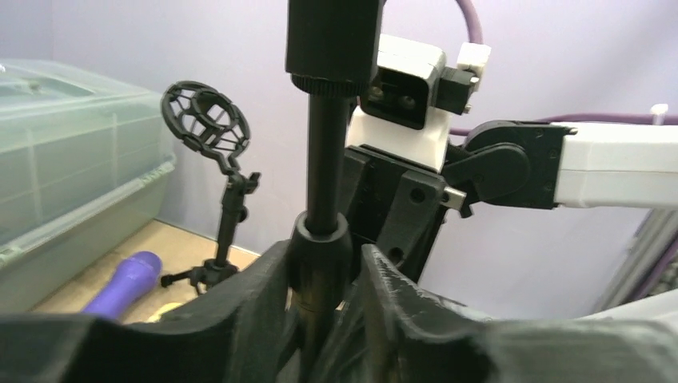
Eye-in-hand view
* **the tripod mic holder at column 196, row 107 horizontal side vs hand:** Left.
* **the purple microphone at column 133, row 281 horizontal side vs hand:** Left.
* **the tripod mic holder at column 196, row 107 along-axis offset from fingertips:** 21.1 cm.
